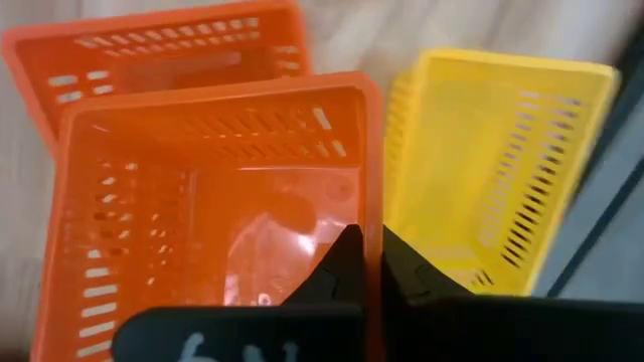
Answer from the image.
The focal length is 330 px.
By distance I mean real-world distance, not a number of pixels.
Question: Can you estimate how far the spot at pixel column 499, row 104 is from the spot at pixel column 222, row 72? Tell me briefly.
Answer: 0.182 metres

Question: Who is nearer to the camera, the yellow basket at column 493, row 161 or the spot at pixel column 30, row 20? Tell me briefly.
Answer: The spot at pixel column 30, row 20, it seems.

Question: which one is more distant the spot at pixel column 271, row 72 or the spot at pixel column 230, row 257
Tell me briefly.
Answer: Farther: the spot at pixel column 271, row 72

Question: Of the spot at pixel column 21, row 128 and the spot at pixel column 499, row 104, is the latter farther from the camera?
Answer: Yep

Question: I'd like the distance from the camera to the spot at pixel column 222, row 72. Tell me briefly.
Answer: Looks like 0.188 metres.

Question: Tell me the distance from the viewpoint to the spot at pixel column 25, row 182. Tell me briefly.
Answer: It's roughly 0.193 metres from the lens.

